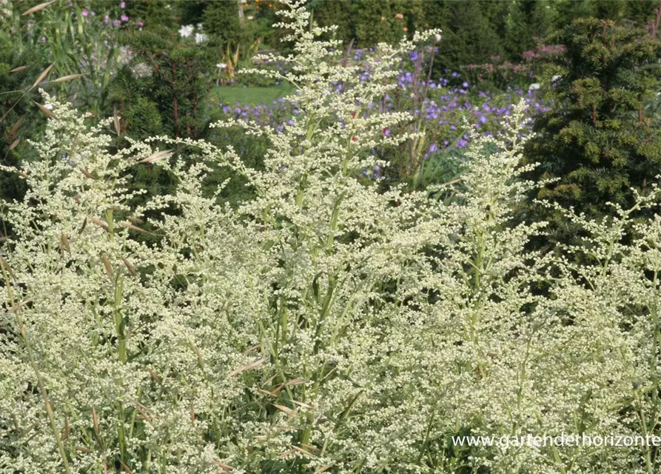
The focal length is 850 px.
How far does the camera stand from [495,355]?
3723 mm

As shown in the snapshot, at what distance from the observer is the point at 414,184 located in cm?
560

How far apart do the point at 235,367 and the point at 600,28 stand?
336cm

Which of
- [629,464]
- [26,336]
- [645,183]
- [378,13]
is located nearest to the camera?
[26,336]

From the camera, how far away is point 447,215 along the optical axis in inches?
136

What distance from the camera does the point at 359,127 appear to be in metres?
2.90

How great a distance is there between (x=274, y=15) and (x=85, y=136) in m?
17.6

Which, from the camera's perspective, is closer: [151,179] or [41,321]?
[41,321]

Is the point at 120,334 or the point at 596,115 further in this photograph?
the point at 596,115

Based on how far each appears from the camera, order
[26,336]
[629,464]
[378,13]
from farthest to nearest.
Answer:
[378,13] > [629,464] > [26,336]

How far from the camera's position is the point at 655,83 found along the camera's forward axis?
4961mm

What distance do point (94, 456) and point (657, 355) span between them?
205cm

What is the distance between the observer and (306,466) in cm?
271

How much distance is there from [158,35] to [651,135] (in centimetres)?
325

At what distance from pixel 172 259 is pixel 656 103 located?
4213 millimetres

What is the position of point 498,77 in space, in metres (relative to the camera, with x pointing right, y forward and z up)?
(2.90, 14.73, 2.76)

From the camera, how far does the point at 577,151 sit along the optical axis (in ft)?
16.4

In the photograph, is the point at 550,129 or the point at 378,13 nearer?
the point at 550,129

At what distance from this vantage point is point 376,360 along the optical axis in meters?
3.95

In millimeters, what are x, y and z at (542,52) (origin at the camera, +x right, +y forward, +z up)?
(3343, 13453, 2904)

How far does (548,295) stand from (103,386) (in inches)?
119

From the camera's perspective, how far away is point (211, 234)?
11.1 feet

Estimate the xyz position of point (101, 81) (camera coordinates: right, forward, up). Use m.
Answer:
(-2.12, 7.87, 1.44)
